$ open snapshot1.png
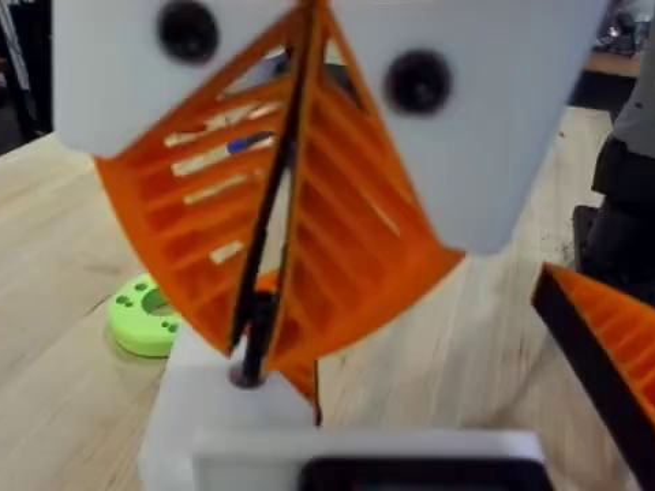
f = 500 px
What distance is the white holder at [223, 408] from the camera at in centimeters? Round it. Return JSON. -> {"estimate_cm": 12}
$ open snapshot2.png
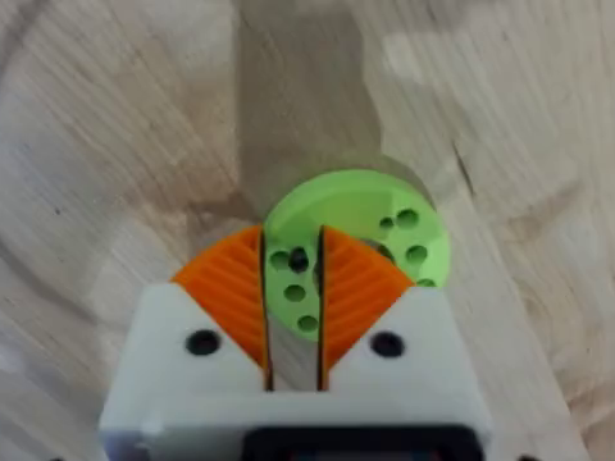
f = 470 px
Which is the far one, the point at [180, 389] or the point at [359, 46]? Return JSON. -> {"estimate": "point at [359, 46]"}
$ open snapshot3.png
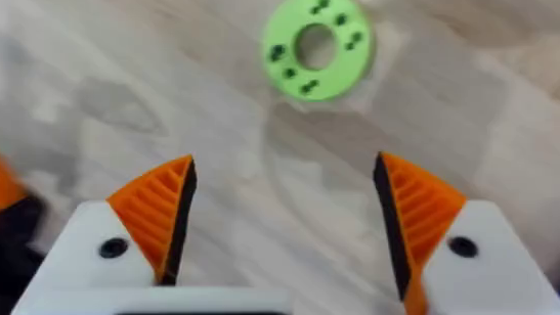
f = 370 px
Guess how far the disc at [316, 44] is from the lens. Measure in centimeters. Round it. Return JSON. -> {"estimate_cm": 32}
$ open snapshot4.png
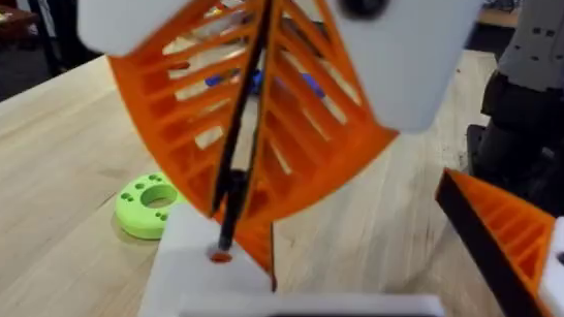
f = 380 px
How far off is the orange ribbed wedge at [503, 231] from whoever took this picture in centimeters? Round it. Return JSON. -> {"estimate_cm": 16}
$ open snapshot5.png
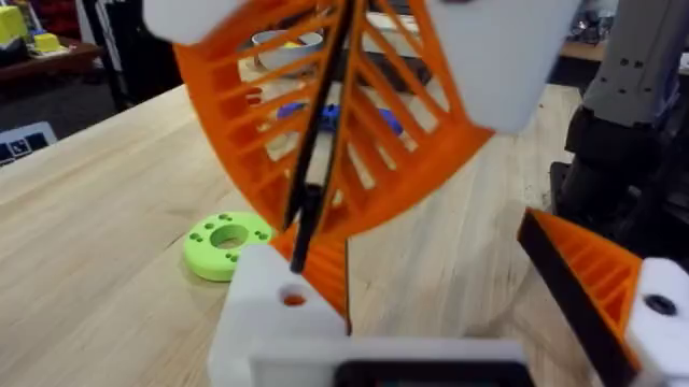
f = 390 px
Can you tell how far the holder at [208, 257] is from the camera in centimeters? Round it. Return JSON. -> {"estimate_cm": 37}
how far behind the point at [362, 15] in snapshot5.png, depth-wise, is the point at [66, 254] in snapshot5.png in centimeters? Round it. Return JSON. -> {"estimate_cm": 30}
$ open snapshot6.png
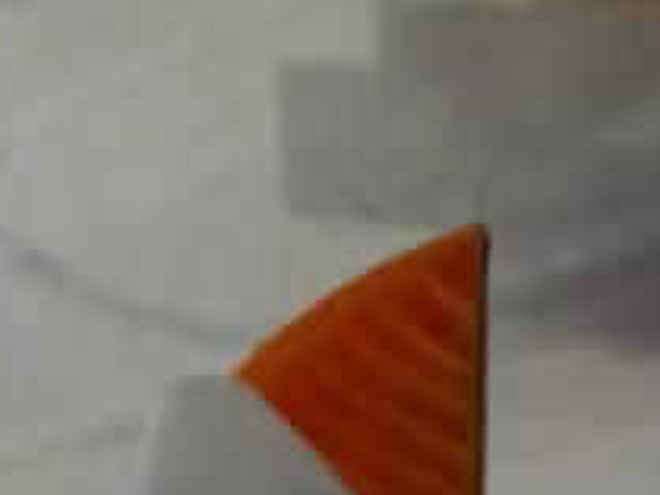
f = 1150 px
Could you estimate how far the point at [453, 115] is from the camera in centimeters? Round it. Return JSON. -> {"estimate_cm": 21}
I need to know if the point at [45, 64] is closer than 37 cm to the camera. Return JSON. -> {"estimate": true}
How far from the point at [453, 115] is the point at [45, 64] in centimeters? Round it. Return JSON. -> {"estimate_cm": 8}
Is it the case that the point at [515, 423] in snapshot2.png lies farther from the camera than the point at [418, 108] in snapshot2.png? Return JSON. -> {"estimate": true}
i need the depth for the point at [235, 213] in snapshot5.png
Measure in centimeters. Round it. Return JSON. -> {"estimate_cm": 43}
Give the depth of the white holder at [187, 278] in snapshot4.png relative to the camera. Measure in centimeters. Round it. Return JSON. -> {"estimate_cm": 12}
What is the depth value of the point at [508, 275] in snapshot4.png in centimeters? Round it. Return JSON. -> {"estimate_cm": 15}
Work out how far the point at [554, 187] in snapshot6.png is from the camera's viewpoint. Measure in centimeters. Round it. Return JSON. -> {"estimate_cm": 21}
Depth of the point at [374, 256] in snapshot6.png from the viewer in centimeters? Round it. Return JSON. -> {"estimate_cm": 23}
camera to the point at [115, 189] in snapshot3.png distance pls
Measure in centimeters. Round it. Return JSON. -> {"estimate_cm": 42}
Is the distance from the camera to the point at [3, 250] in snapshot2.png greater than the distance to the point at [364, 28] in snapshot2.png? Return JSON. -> {"estimate": true}
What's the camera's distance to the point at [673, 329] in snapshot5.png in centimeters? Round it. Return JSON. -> {"estimate_cm": 13}
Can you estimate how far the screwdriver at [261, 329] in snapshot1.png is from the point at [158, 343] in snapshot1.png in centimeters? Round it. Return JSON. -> {"estimate_cm": 24}
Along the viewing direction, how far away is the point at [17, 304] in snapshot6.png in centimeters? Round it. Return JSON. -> {"estimate_cm": 25}
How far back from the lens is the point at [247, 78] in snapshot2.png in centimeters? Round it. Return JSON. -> {"estimate_cm": 19}
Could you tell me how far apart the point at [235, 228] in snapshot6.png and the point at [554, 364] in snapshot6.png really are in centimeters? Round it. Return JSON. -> {"estimate_cm": 7}
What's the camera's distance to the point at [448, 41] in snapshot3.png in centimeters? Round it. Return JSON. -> {"estimate_cm": 30}
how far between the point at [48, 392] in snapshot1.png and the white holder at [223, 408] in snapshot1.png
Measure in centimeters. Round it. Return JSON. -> {"estimate_cm": 28}
